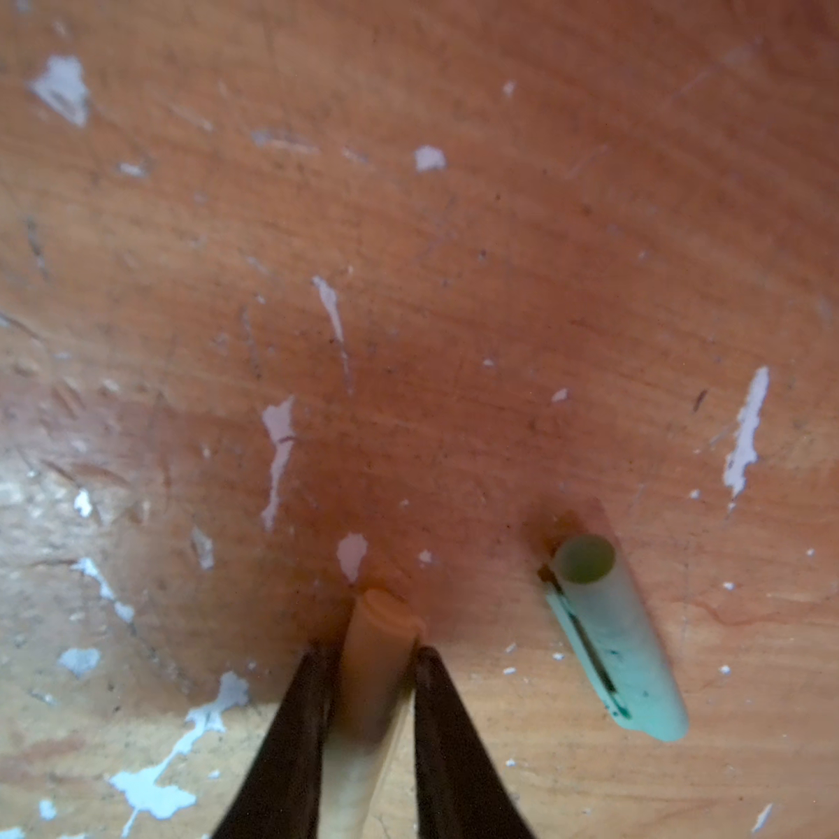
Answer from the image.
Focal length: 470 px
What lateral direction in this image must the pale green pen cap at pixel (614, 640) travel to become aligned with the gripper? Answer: left
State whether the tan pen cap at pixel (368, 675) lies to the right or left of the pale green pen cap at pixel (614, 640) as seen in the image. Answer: left
